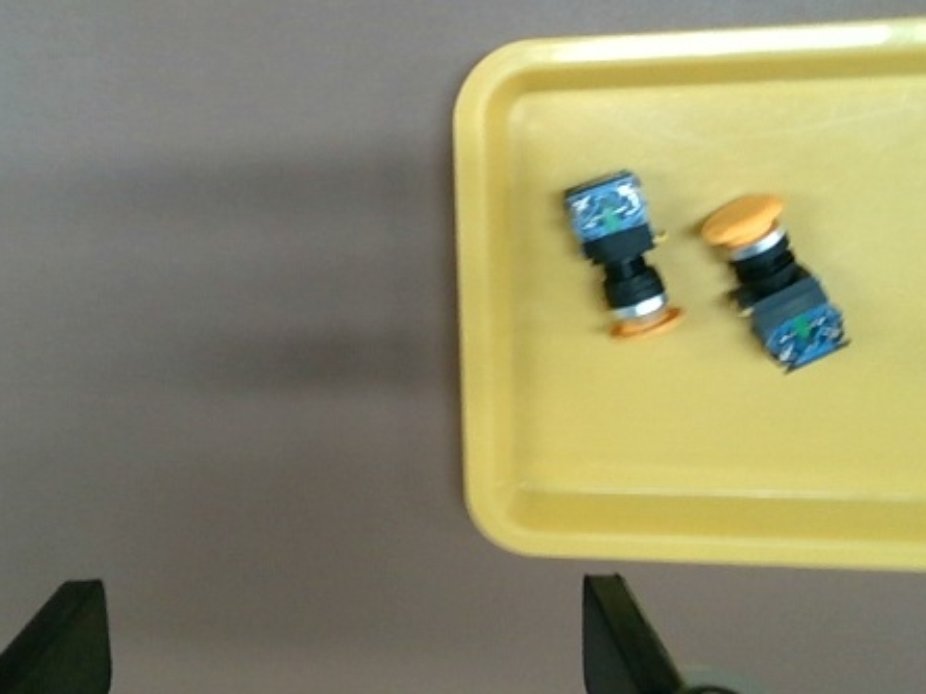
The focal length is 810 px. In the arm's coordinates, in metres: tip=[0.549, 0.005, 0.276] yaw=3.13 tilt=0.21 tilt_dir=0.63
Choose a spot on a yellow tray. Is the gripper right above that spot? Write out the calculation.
Yellow tray: at (906, 136)
Where the gripper would land: (457, 296)
Gap right in the image ≈ 0.208 m
Gap up in the image ≈ 0.077 m
Image right, in the arm's axes = (cos(yaw), sin(yaw)) = (cos(3.13), sin(3.13)) = (-1.000, 0.012)
Image up, in the arm's axes = (-sin(yaw), cos(yaw)) = (-0.012, -1.000)
Move = gap right × image right + gap up × image up = 0.208 × (-1.000, 0.012) + 0.077 × (-0.012, -1.000) = (-0.209, -0.075) m
Goal = tip + move = (0.549, 0.005) + (-0.209, -0.075) = (0.340, -0.070) m
Distance to move = √((-0.209)² + (-0.075)²) = 0.222 m
Lined up (within 0.02 m)? 0.222 ≥ 0.02, so no
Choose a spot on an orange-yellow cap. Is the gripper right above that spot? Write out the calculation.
Orange-yellow cap: at (749, 219)
Where the gripper would land: (457, 296)
Gap right in the image ≈ 0.134 m
Gap up in the image ≈ 0.042 m
Image right, in the arm's axes = (cos(yaw), sin(yaw)) = (cos(3.13), sin(3.13)) = (-1.000, 0.012)
Image up, in the arm's axes = (-sin(yaw), cos(yaw)) = (-0.012, -1.000)
Move = gap right × image right + gap up × image up = 0.134 × (-1.000, 0.012) + 0.042 × (-0.012, -1.000) = (-0.135, -0.040) m
Goal = tip + move = (0.549, 0.005) + (-0.135, -0.040) = (0.414, -0.035) m
Distance to move = √((-0.135)² + (-0.040)²) = 0.141 m
Lined up (within 0.02 m)? 0.141 ≥ 0.02, so no
